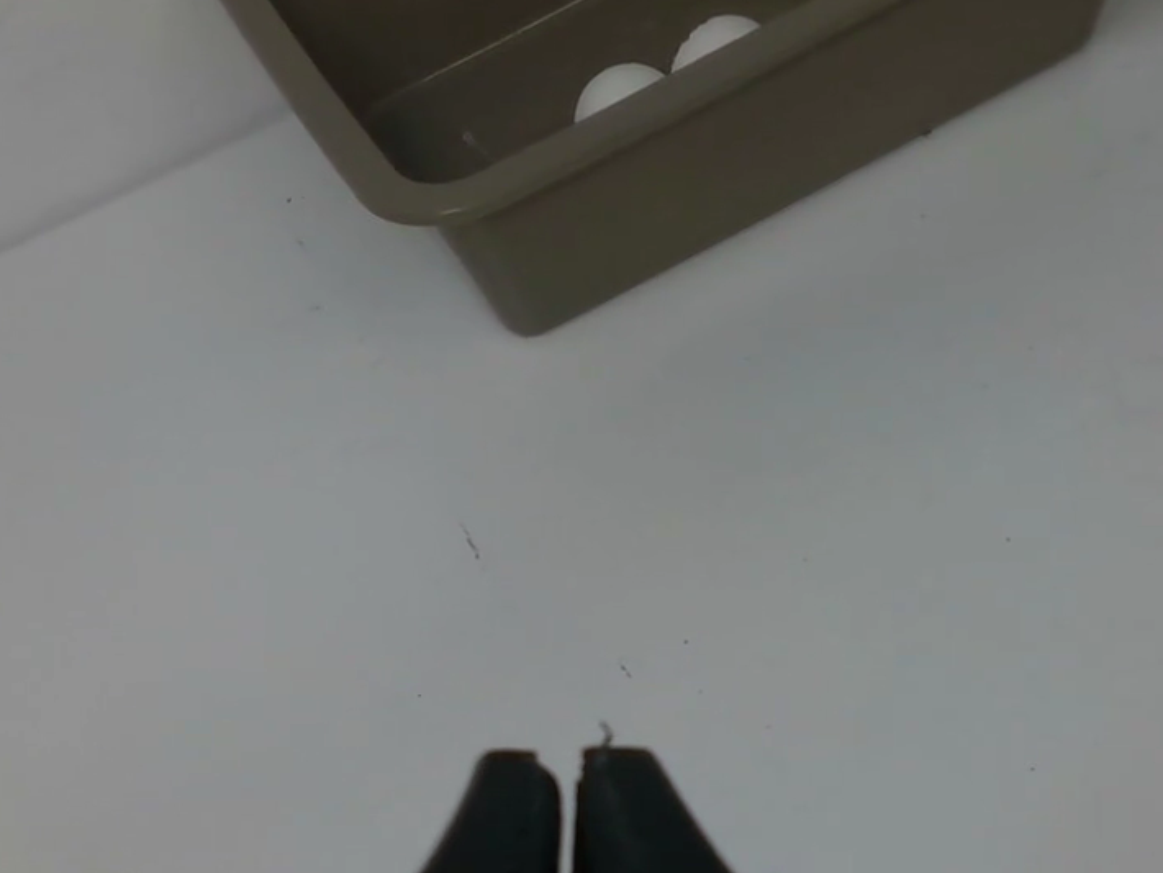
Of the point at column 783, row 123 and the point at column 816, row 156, the point at column 816, row 156 is lower.
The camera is 35.2 cm above the table.
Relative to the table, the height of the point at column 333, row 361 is 0.0 cm.
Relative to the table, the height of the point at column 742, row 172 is 3.5 cm.
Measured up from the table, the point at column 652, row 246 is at 2.0 cm.
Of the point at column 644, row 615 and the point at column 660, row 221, the point at column 644, row 615 is lower.
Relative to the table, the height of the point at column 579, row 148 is 8.8 cm.
